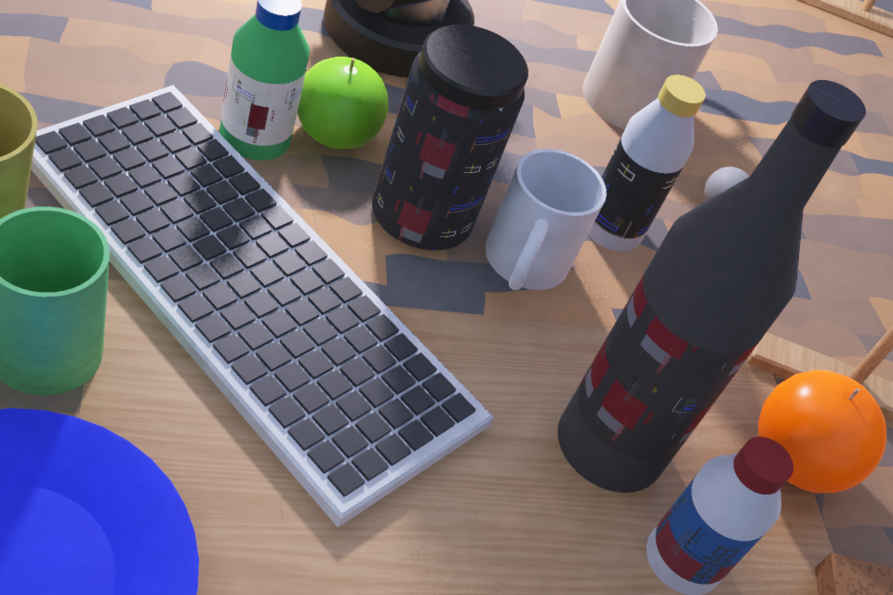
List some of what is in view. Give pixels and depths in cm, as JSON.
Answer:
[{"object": "mug", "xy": [543, 222], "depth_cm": 79.3}]

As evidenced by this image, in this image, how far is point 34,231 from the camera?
2.191ft

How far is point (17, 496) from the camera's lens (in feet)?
2.085

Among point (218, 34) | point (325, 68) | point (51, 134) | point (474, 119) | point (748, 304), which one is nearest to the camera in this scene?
point (748, 304)

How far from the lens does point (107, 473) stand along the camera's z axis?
650 millimetres

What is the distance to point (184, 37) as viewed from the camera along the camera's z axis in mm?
930

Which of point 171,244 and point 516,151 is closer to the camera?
point 171,244

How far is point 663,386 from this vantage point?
66.7 cm

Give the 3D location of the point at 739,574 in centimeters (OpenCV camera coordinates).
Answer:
(18.5, 17.5, 73.2)

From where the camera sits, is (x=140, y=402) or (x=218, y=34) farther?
(x=218, y=34)

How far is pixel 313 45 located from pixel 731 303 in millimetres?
491

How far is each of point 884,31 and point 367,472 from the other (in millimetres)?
835

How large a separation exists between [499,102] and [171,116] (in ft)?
0.833

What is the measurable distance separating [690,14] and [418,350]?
0.428 m

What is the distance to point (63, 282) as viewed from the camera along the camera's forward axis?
70.4 centimetres

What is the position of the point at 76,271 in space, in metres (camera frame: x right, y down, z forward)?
(-0.222, -0.015, 0.694)

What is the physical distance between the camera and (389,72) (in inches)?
37.80

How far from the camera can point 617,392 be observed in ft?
2.271
